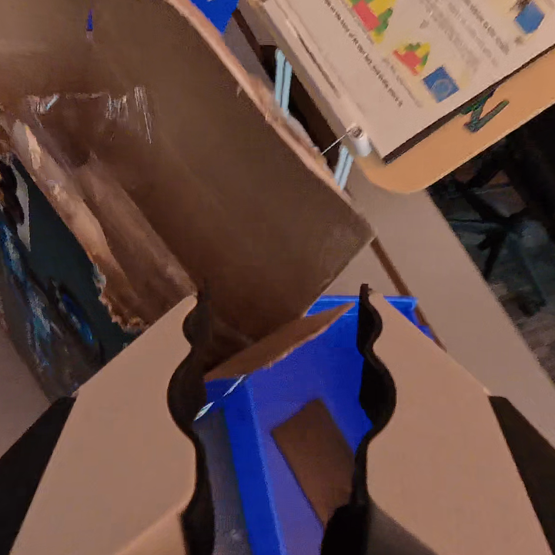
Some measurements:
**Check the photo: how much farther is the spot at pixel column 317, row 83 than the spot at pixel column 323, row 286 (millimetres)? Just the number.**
314

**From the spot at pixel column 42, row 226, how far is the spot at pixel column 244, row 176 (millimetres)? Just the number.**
99

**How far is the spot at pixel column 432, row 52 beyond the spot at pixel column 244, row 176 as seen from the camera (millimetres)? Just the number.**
284

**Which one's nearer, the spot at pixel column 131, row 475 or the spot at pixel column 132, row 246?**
spot at pixel column 131, row 475

